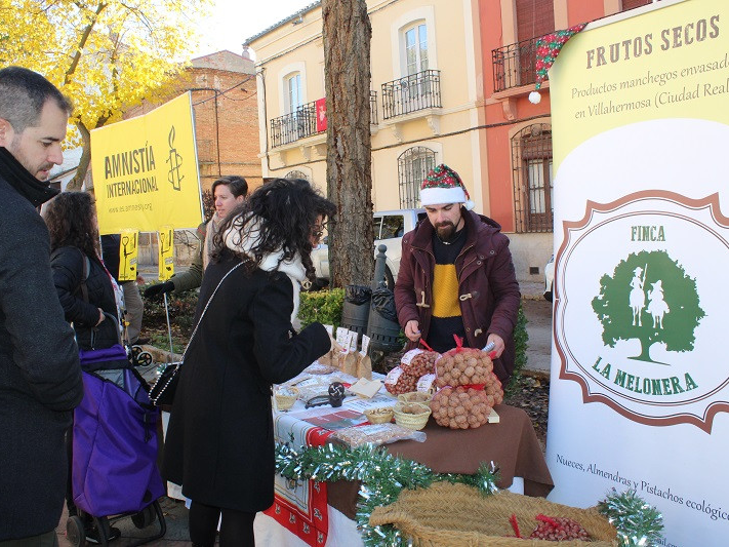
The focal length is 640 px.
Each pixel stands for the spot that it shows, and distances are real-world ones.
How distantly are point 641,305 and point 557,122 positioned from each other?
94 centimetres

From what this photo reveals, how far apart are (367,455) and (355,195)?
3595mm

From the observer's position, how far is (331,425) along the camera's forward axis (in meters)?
2.50

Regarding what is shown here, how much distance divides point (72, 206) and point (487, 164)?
12.2 m

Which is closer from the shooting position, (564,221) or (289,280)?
(289,280)

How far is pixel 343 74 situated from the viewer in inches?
213

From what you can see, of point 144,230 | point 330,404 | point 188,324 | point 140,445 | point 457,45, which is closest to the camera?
point 330,404

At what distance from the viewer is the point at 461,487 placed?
2.26 metres

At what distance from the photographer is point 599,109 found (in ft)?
9.17

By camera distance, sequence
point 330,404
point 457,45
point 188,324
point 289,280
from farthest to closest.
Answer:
point 457,45
point 188,324
point 330,404
point 289,280

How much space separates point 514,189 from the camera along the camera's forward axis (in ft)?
46.3

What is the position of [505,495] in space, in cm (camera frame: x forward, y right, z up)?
(229, 50, -78)

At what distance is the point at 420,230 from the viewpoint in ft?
10.8

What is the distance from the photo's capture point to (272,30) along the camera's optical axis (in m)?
19.8

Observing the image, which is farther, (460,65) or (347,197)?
(460,65)

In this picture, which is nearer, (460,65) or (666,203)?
(666,203)

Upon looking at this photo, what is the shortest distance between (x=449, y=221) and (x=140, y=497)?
209cm

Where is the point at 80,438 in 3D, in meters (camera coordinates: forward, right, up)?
(3.13, -1.39, -0.81)

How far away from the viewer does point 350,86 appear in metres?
5.42

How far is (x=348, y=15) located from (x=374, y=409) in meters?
3.89

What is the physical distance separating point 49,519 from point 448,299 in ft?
6.68

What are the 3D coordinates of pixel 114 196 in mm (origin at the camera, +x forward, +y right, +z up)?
(5584, -2180, 670)

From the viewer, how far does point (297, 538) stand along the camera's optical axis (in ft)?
8.81
